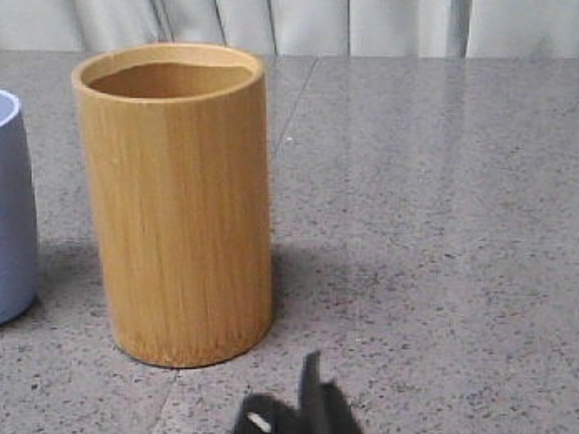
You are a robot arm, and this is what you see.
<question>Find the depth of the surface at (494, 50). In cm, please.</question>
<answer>76.4 centimeters</answer>
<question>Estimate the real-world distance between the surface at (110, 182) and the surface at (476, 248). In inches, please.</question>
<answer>8.7 inches</answer>
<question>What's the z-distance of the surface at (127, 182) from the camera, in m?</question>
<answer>0.335 meters</answer>
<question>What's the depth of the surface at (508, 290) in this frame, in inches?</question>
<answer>16.8 inches</answer>
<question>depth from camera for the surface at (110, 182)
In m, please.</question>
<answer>0.340 meters</answer>
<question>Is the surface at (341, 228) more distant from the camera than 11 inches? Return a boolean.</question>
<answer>True</answer>
